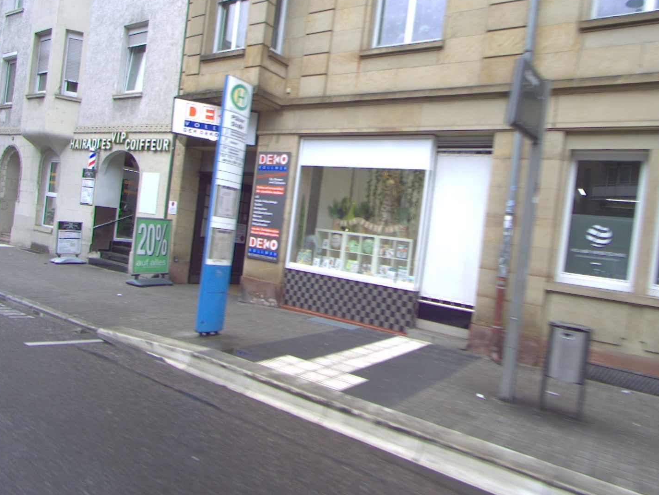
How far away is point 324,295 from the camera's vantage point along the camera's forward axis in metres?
8.71

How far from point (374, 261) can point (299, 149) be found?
2637mm

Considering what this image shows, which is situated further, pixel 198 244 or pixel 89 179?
pixel 89 179

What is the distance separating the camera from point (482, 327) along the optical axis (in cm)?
679

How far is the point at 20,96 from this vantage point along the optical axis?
1675cm

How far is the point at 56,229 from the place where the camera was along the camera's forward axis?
14772 mm

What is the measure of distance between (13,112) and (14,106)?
0.19m

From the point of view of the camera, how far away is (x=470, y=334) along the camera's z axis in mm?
7188

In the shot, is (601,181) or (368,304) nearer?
(368,304)

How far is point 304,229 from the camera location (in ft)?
31.5

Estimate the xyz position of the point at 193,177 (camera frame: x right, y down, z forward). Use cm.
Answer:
(-333, -167, 1165)

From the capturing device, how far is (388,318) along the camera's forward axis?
7.89 meters

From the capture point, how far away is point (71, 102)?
14.3 metres

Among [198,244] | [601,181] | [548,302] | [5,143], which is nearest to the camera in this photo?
[548,302]

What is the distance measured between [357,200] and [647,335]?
21.6 ft

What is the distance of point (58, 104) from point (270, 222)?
8957mm

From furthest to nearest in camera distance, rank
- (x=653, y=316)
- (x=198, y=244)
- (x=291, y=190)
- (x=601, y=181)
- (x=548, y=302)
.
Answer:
(x=198, y=244), (x=601, y=181), (x=291, y=190), (x=548, y=302), (x=653, y=316)

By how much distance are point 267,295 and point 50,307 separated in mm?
3643

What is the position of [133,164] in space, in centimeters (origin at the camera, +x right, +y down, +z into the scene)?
(-579, -239, 1425)

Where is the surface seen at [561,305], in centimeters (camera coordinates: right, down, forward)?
(331, 80, 621)

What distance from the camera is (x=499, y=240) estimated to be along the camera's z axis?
22.1 ft

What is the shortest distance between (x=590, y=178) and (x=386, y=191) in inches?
199

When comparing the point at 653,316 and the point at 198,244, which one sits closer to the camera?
the point at 653,316
